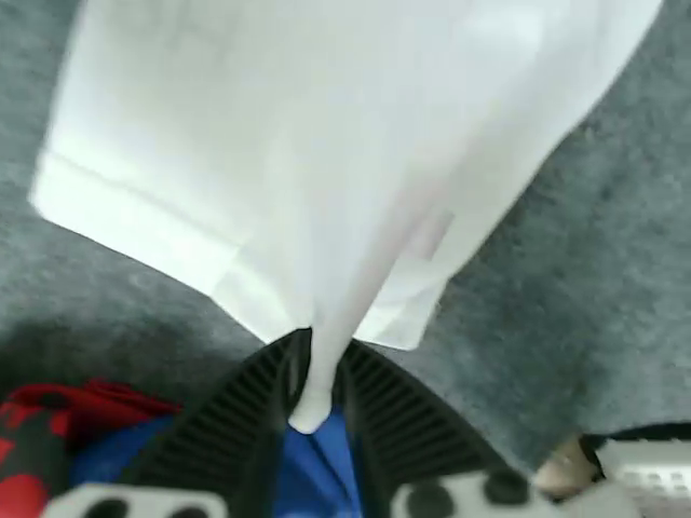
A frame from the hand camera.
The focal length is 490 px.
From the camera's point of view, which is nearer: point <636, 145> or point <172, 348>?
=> point <636, 145>
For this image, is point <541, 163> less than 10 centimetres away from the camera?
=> nope
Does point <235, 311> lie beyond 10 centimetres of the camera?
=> yep
